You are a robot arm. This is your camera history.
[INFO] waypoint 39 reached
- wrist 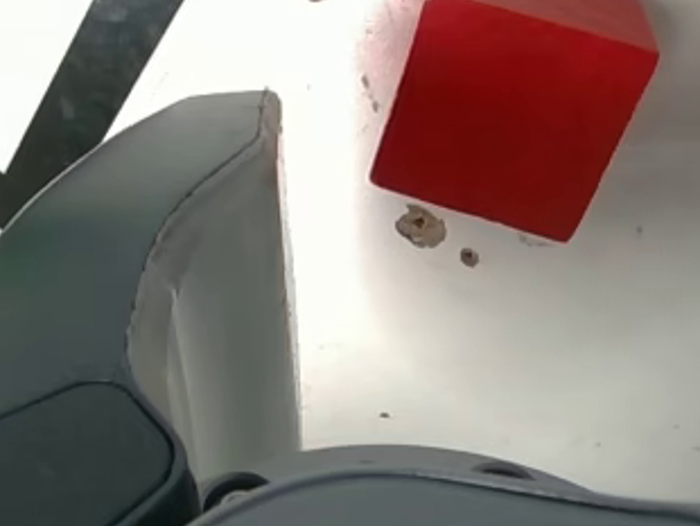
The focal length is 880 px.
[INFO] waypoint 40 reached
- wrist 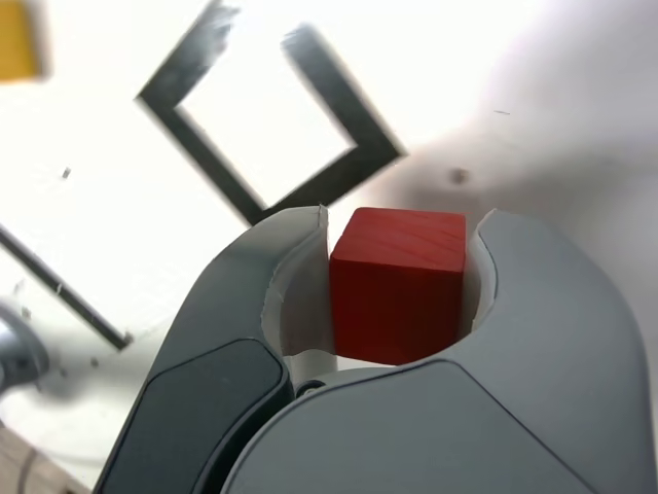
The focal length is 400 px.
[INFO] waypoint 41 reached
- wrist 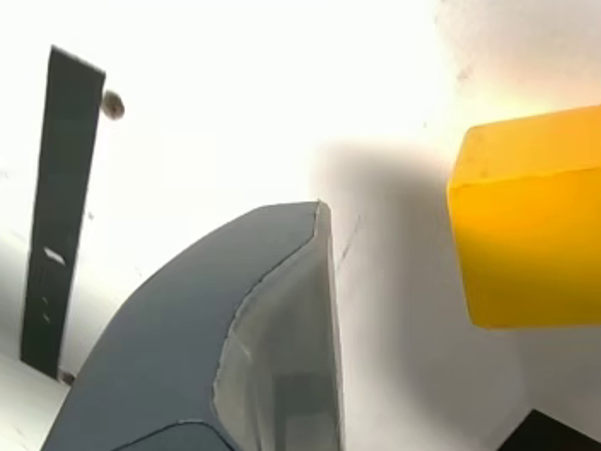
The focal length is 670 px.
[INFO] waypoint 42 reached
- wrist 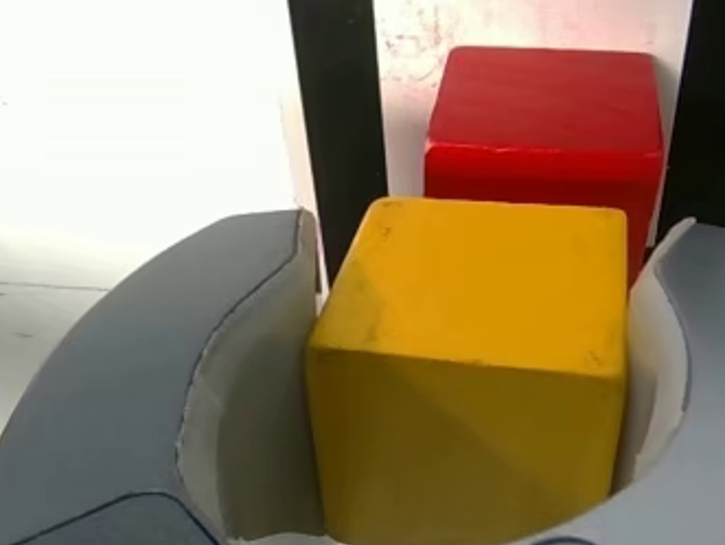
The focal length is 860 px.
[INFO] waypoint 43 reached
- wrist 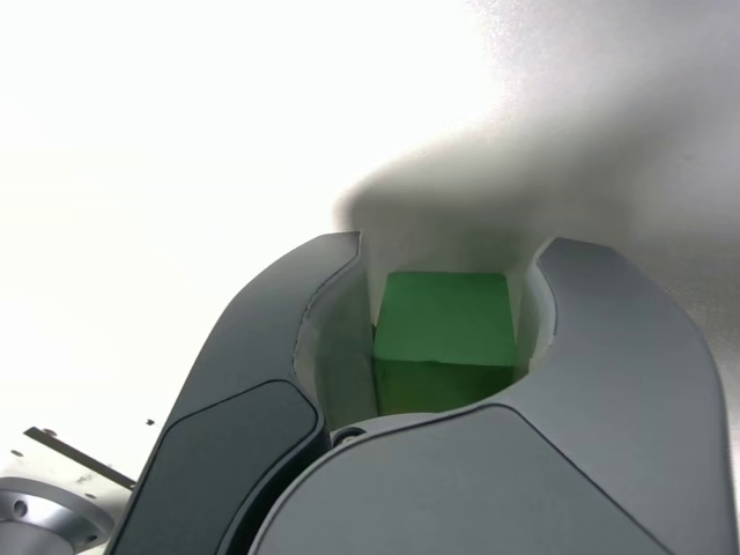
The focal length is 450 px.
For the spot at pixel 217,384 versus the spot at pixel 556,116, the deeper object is the spot at pixel 556,116.
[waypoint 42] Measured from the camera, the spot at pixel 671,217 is 20 cm away.
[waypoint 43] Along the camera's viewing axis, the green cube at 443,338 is 12 cm out.
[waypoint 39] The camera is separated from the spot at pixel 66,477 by 7 cm.
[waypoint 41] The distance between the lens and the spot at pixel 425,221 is 20 cm.
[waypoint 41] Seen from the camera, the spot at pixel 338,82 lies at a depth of 19 cm.
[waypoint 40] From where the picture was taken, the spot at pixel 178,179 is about 23 cm away.
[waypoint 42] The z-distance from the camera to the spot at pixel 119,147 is 21 cm.
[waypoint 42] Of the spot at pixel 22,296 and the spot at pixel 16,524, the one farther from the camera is the spot at pixel 22,296.
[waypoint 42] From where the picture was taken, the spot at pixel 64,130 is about 21 cm away.
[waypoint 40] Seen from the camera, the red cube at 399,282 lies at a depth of 11 cm.
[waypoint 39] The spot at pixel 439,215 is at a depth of 22 cm.
